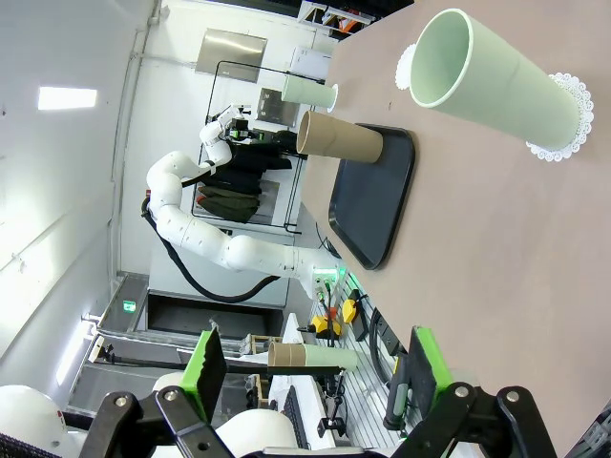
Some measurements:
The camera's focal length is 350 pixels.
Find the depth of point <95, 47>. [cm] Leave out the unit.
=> 238
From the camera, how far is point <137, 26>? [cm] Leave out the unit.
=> 318
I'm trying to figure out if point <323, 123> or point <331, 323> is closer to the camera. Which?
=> point <323, 123>
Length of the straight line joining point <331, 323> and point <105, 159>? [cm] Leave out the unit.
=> 349
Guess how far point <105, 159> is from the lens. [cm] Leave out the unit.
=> 337
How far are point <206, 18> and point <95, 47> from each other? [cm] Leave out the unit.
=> 170
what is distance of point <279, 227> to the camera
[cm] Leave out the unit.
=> 459
